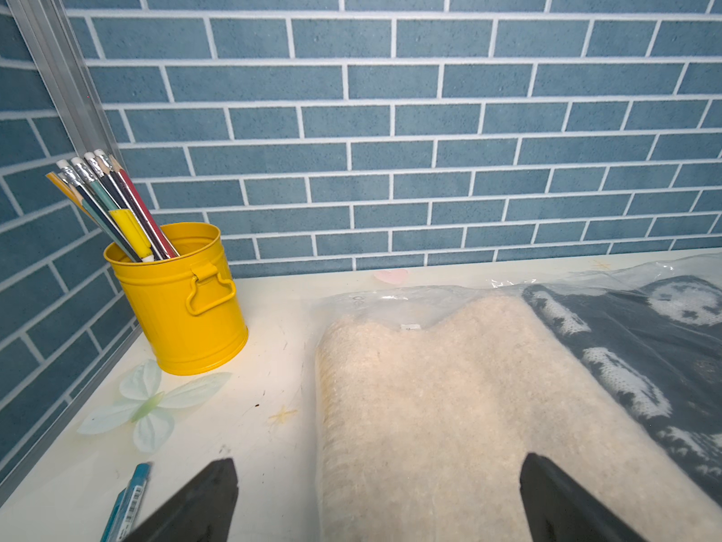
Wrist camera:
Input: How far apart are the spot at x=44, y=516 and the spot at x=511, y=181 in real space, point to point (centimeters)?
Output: approximately 59.0 cm
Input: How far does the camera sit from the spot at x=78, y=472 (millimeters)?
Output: approximately 234 mm
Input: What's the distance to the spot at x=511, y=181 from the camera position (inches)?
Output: approximately 18.3 in
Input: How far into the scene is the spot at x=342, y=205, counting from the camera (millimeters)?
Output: approximately 470 mm
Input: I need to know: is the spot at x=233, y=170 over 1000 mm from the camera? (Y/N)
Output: N
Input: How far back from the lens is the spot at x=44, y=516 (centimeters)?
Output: approximately 20.9 cm
